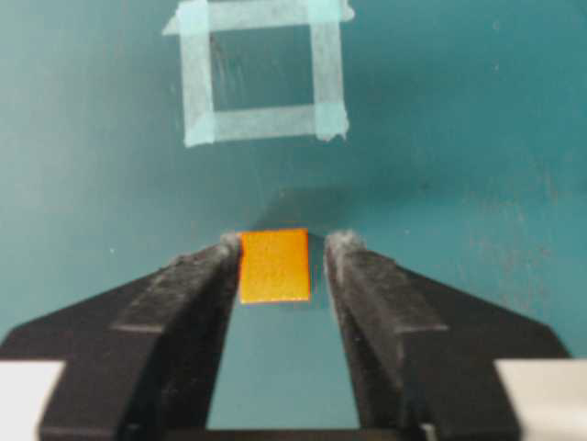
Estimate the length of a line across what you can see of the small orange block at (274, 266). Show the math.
Physical span ~ 2.5 cm
Edge pixels: (273, 230), (275, 301)
Span in the image = sqrt((275 - 273)**2 + (301 - 230)**2) = 71 px
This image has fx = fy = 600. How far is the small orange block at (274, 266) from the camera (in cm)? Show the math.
Depth = focal length * physical span / span in the image = 600 * 2.5 / 71 = 21.1 cm
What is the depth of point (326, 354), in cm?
23.5
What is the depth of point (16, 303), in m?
0.238
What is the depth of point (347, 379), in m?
0.234
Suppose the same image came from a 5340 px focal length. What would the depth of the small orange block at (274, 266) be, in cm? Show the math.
Depth = focal length * physical span / span in the image = 5340 * 2.5 / 71 = 188.0 cm
